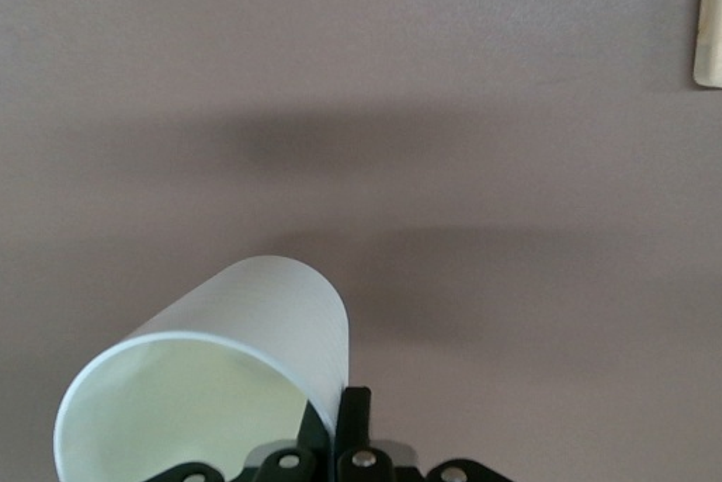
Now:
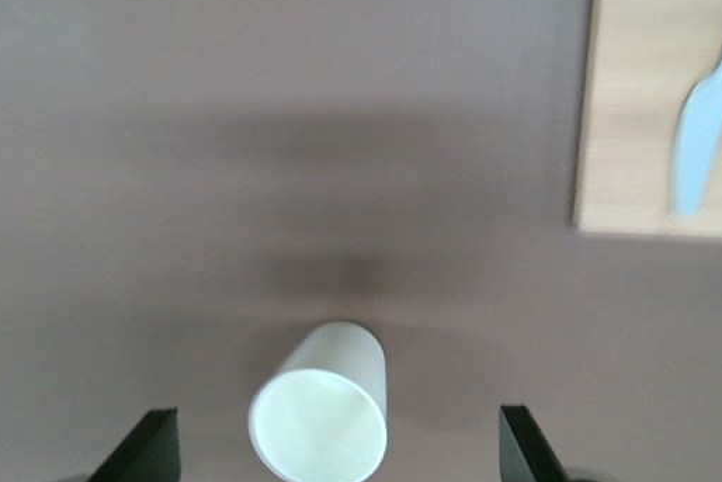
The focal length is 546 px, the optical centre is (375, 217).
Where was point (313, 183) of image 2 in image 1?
[305, 47]
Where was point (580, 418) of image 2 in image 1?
[705, 375]
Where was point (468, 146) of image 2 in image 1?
out of view
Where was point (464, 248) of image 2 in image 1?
[533, 131]
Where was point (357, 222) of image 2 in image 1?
[373, 104]
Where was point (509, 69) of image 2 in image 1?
out of view
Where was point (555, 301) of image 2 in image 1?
[670, 204]
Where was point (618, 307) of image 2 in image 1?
out of view
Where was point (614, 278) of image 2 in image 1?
out of view
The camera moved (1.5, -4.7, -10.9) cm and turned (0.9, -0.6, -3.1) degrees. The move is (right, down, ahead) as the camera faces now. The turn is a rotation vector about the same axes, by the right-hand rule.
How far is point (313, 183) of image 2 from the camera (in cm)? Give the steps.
Match in image 1: (305, 47)
Lens distortion: small
Without the rotation = (305, 47) rotated by (-0.9, 0.6, 3.1) degrees = (320, 53)
Parallax in y = 53 − 183 = -130 px
Pixels from centre = 53 − 217 = -164 px
Depth = (focal length × move down − pixels from centre × move ahead) ÷ parallax = (546 × (-4.7) − (-164) × (-10.9)) ÷ (-130) = (-2566.2 − 1787.6) ÷ (-130) = -4353.8 ÷ (-130) = 33.5 cm
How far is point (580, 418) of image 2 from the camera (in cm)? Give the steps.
Match in image 1: (705, 375)
Lens distortion: small
Without the rotation = (705, 375) rotated by (-0.9, 0.6, 3.1) degrees = (705, 403)
Parallax in x = 705 − 580 = 125 px
Pixels from centre = 705 − 375 = 330 px
Depth = (focal length × move right − pixels from centre × move ahead) ÷ parallax = (546 × 1.5 − 330 × (-10.9)) ÷ 125 = (819 − (-3597)) ÷ 125 = 4416 ÷ 125 = 35.3 cm
